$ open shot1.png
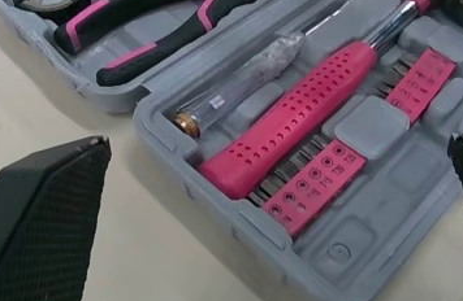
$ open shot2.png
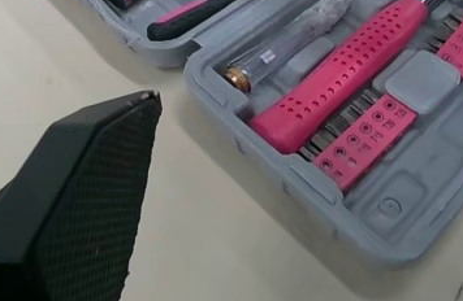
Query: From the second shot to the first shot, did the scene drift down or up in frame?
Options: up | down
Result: down
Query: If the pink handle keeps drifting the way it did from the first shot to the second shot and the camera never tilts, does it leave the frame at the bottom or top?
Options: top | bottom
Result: top
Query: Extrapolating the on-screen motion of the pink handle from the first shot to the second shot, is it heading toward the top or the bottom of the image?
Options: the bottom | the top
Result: the top
